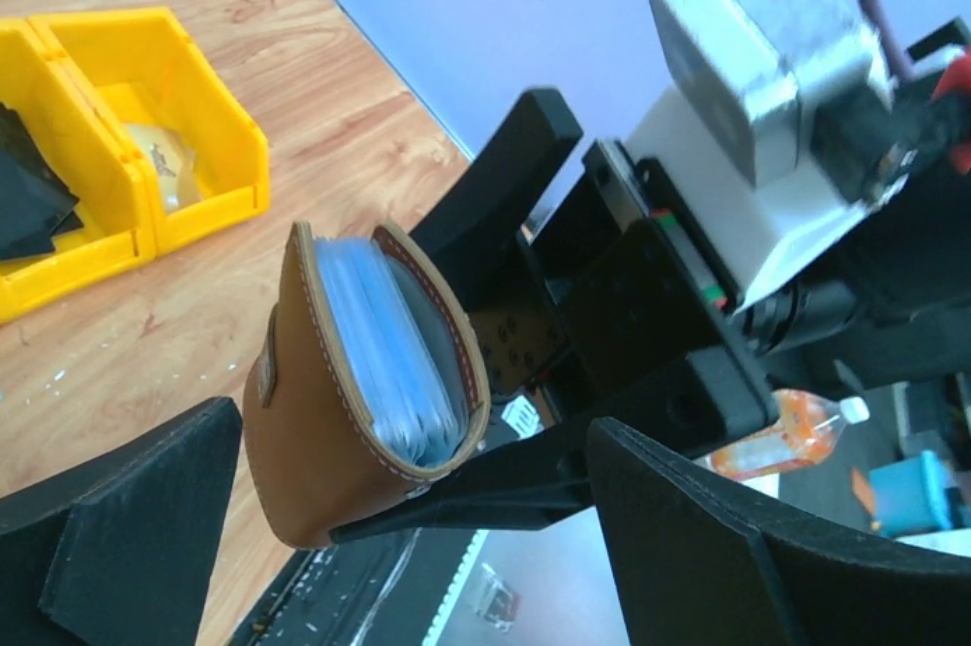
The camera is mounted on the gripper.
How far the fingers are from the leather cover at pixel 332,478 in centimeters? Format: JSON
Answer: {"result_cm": 2.6}
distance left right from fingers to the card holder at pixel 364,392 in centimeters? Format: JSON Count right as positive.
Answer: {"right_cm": -0.9}
